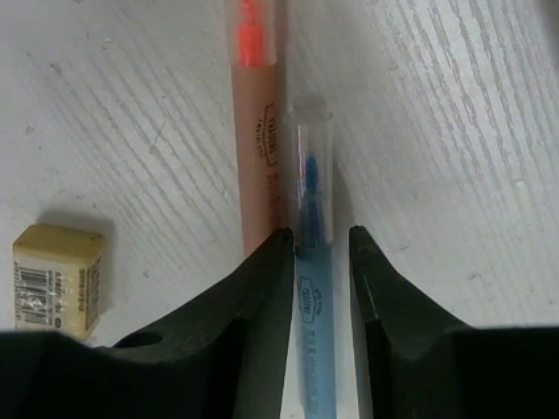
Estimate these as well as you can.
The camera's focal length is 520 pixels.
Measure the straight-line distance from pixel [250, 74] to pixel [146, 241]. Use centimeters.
About 6.4 cm.
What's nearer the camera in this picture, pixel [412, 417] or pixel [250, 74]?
Pixel [412, 417].
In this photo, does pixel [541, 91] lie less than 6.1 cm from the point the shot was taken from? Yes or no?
No.
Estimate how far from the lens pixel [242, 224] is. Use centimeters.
About 15.8 cm.
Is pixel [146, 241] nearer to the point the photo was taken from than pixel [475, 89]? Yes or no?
No.
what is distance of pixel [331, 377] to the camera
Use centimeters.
About 17.9 cm.
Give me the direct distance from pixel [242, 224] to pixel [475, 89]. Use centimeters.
About 7.7 cm.
